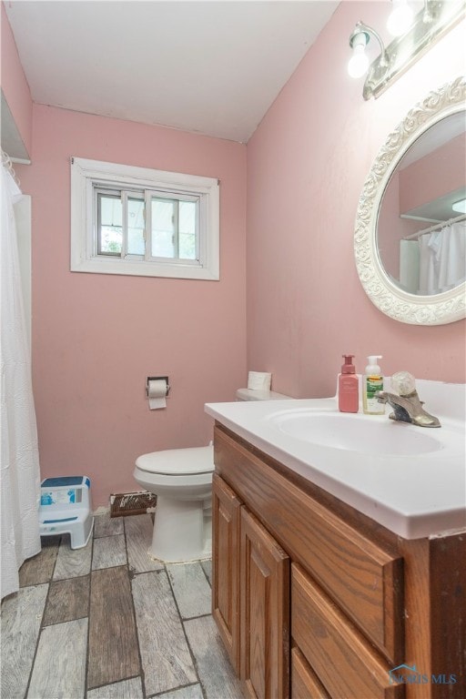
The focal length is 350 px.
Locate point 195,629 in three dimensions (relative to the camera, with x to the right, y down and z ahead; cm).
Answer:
(-13, 99, 124)

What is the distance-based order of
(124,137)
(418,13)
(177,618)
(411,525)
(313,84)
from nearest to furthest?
(411,525)
(418,13)
(177,618)
(313,84)
(124,137)

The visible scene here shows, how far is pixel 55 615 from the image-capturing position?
4.25 feet

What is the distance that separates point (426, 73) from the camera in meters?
1.00

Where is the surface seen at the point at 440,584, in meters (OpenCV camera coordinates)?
(0.24, 0.27, 0.40)

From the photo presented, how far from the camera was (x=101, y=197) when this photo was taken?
219cm

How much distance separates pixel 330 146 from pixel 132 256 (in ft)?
4.30

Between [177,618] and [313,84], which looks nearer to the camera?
[177,618]

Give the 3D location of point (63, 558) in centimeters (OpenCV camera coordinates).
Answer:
(-80, 99, 166)

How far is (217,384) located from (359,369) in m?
1.21

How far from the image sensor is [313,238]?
1.57 m

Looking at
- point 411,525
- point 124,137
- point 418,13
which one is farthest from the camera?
point 124,137

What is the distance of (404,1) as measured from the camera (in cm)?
101

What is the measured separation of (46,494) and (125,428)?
20.6 inches

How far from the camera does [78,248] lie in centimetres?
205

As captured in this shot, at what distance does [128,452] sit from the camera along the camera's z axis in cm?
216

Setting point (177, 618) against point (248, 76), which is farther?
point (248, 76)

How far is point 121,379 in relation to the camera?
215 cm

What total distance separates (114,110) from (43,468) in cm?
211

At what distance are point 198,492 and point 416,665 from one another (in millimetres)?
1265

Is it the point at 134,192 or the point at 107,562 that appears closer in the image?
the point at 107,562

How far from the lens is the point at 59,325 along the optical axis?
2041 mm

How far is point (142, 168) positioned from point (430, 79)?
1.66m
